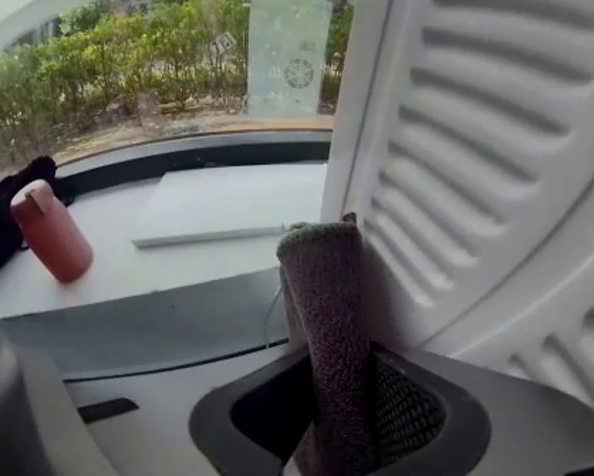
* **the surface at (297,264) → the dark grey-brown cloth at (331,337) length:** 0.03 m.
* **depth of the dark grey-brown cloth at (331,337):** 0.08 m.
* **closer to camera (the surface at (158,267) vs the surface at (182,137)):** The surface at (158,267).
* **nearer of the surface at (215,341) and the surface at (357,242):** The surface at (357,242).
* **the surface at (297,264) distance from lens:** 0.09 m.
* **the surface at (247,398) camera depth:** 0.06 m.
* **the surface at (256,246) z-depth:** 0.30 m.
